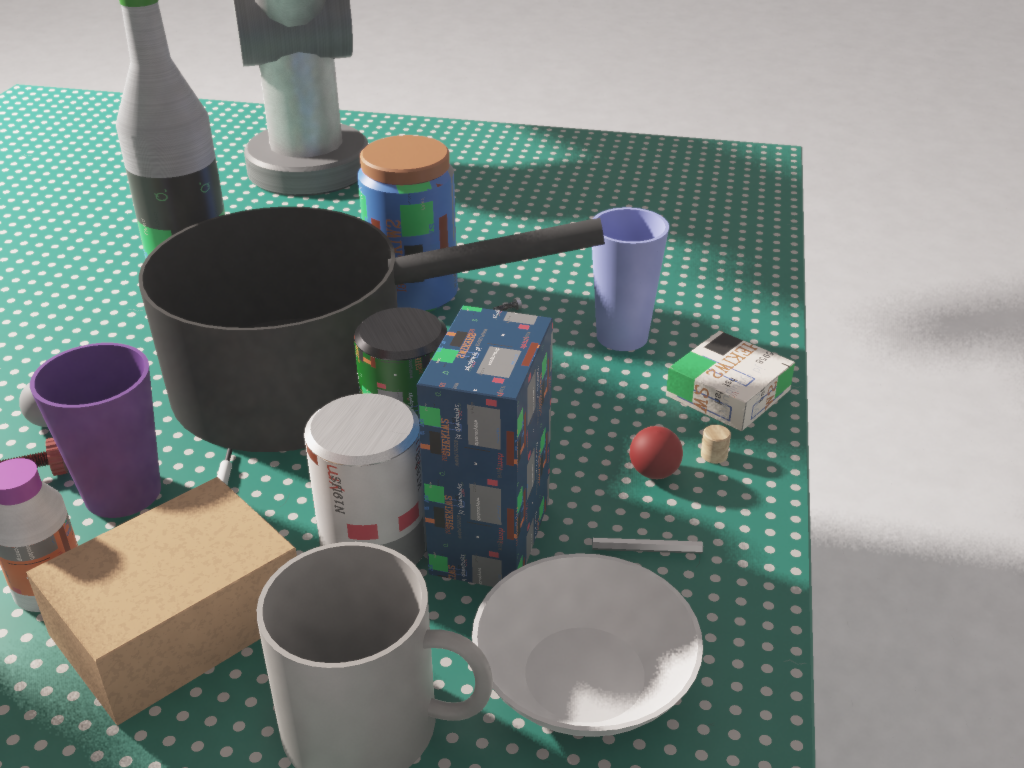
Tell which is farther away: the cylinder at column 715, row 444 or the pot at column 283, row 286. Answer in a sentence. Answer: It's the pot.
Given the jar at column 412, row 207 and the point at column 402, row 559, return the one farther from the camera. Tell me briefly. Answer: The jar at column 412, row 207, I'd say.
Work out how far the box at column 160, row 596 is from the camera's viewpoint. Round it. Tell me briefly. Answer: 64 centimeters or so.
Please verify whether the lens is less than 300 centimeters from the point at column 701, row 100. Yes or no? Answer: No.
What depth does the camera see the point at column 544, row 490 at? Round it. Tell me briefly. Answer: Depth: 77 centimeters.
